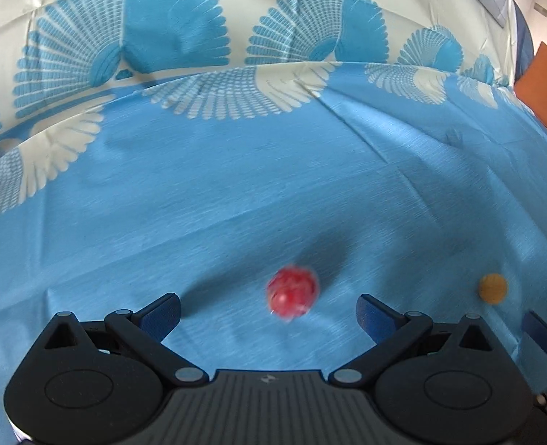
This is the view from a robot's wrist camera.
Input: Find the depth of the surface at (x=62, y=270).
a. 294 mm
b. 581 mm
c. 149 mm
d. 76 mm
Output: c
Input: From this vantage point, how far off is the surface at (x=307, y=49)?
a. 327 mm
b. 515 mm
Output: a
Input: Where along the depth axis is the surface at (x=325, y=73), counting from the camera?
a. 331 mm
b. 155 mm
c. 227 mm
d. 106 mm
Output: a
Input: What's the depth of the surface at (x=440, y=220) in this frame?
a. 99 mm
b. 211 mm
c. 22 mm
d. 47 mm
Output: b
